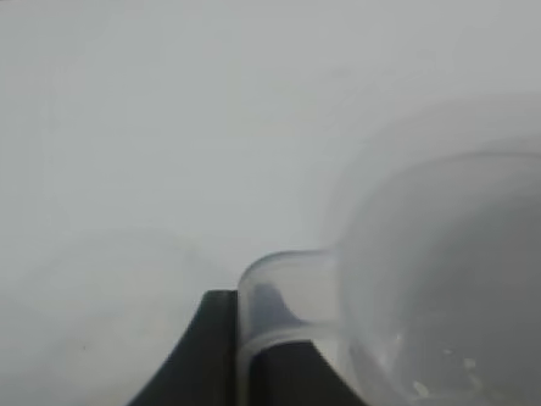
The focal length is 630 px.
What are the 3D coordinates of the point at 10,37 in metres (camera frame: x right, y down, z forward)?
(-0.140, -0.089, 0.334)

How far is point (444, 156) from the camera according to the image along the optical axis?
0.909 feet

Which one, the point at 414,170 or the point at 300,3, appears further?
the point at 300,3

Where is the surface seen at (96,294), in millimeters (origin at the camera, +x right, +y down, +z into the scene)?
(-61, 32, 222)

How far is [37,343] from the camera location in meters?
0.206

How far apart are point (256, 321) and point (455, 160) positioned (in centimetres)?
19.3

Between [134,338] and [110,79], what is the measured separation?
0.150m

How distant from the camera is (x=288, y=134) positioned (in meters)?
0.287

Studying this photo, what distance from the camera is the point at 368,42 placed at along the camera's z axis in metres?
0.343

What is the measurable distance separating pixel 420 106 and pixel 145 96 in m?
0.133

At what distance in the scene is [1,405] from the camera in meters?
0.191

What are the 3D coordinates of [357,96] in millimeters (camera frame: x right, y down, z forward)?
(43, -52, 308)

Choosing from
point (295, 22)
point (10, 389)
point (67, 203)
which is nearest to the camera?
point (10, 389)

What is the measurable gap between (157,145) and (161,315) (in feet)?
0.293

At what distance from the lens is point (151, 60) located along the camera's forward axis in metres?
0.324

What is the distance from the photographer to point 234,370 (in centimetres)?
10.1

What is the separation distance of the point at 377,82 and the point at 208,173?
0.106 m

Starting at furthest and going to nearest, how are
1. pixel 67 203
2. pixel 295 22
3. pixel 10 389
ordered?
pixel 295 22, pixel 67 203, pixel 10 389

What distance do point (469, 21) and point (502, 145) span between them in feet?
0.359

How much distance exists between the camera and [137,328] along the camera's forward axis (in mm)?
213

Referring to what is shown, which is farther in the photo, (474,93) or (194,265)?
(474,93)

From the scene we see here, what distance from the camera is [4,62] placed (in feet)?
1.041

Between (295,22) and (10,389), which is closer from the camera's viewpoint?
(10,389)
